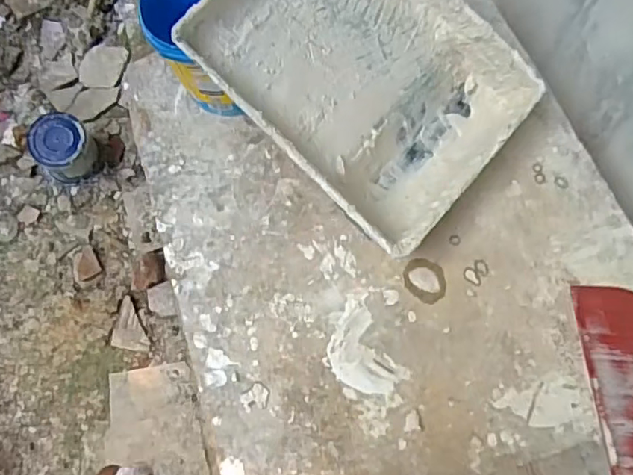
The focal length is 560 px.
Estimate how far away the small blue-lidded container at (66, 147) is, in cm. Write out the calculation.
Opposite edges: (27, 148), (98, 148)
Physical size ≈ 18.8 cm
Size in the image = 98 - 27 = 71 px
Distance = focal length · physical size / size in the image = 560 · 18.8 / 71 = 148.3 cm
